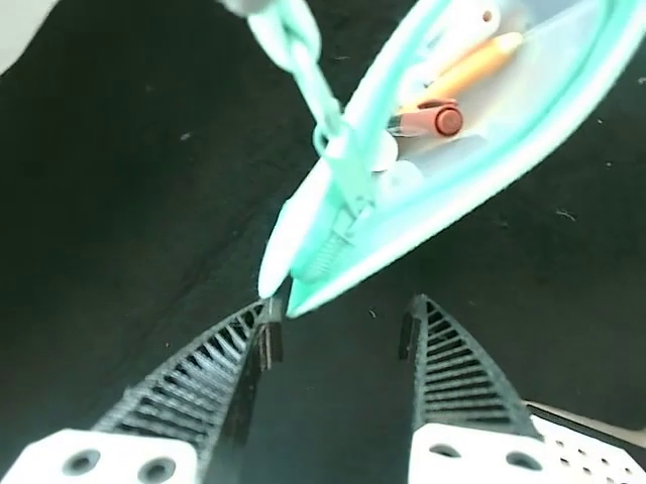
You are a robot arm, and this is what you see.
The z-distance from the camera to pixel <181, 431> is 8.6 cm.
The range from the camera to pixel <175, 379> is 9.7 cm.
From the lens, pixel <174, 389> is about 9.5 cm away.
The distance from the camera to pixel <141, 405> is 9.0 cm.
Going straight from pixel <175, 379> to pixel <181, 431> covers 1.4 cm.
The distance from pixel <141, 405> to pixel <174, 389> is 0.7 cm.
